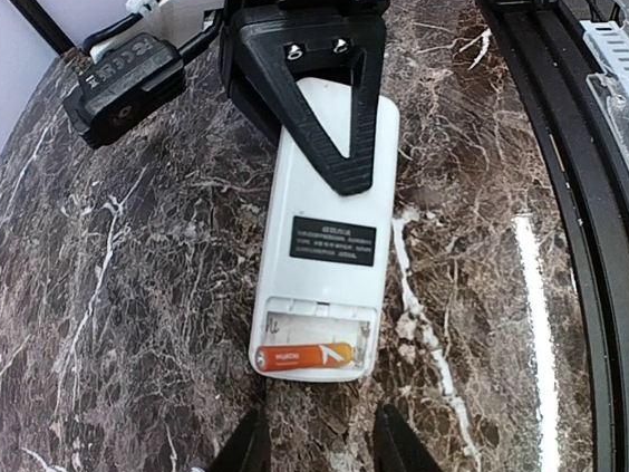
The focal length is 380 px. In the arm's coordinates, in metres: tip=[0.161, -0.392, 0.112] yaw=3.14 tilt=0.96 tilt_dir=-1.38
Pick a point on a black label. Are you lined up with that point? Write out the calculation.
Black label: at (318, 240)
Spot straight below the gripper: (375, 417)
Error right in the image: about -0.008 m
Error up in the image: about 0.070 m
Image right, in the arm's axes = (cos(yaw), sin(yaw)) = (cos(3.14), sin(3.14)) = (-1.000, 0.002)
Image up, in the arm's axes = (-sin(yaw), cos(yaw)) = (-0.002, -1.000)
Move = error right * image right + error up * image up = -0.008 * (-1.000, 0.002) + 0.070 * (-0.002, -1.000) = (0.008, -0.070) m
Goal = tip + move = (0.161, -0.392) + (0.008, -0.070) = (0.169, -0.462) m
Distance to move = sqrt(0.008^2 + (-0.070)^2) = 0.070 m
Lined up (within 0.02 m)? 0.070 >= 0.02, so no
